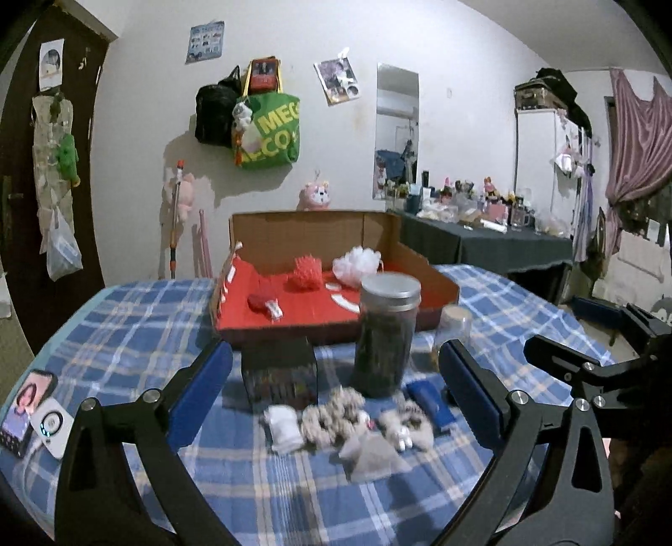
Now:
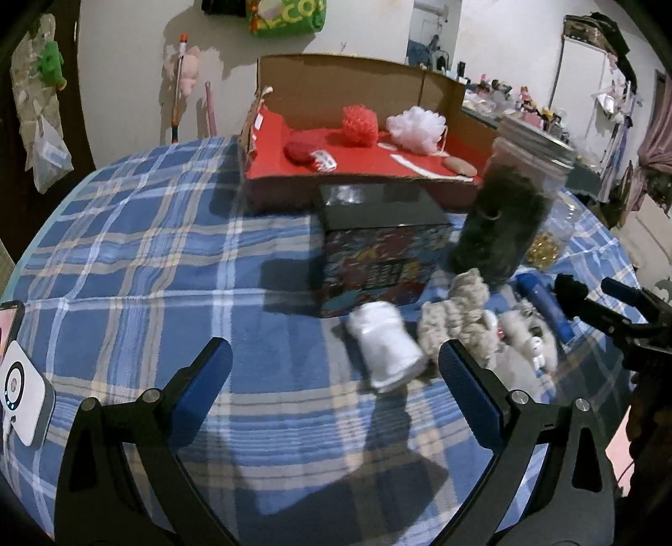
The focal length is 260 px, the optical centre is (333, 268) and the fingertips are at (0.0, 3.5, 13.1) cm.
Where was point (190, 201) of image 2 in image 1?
[182, 336]
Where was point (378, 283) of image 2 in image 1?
[281, 395]
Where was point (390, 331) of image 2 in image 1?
[285, 422]
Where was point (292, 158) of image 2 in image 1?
[253, 307]
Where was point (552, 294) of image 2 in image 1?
[440, 394]
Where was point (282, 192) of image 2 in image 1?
[240, 336]
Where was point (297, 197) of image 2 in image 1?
[249, 341]
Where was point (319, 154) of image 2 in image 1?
[270, 305]
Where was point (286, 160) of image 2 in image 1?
[248, 309]
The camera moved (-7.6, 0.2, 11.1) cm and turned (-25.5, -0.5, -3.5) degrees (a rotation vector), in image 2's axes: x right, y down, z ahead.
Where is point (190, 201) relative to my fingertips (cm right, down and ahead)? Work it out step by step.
Same point in image 1: (182, 336)
Lens distortion: too large to triangulate
Depth ≈ 22.2 cm
Right of the camera ≈ -14.2 cm
Down from the camera ≈ -6.5 cm
From the fingertips = (right, down, depth) - fingertips = (-14.2, -6.5, 22.2) - (0.0, 3.5, 13.1) = (-14.2, -10.0, 9.1) cm
Would the fingertips close on that exact spot? no
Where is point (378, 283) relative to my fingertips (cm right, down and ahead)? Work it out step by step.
Same point in image 1: (281, 395)
Lens distortion: too large to triangulate
Depth ≈ 14.2 cm
Right of the camera = (x - centre x) × depth / focal length = (378 - 333) × 14.2 / 260 = 2.5 cm
Down from the camera = (y - centre y) × depth / focal length = (283 - 268) × 14.2 / 260 = 0.8 cm
From the fingertips = (right, down, depth) - fingertips = (2.5, 0.8, 14.2) - (0.0, 3.5, 13.1) = (2.5, -2.7, 1.1) cm
Would the fingertips close on that exact spot? no
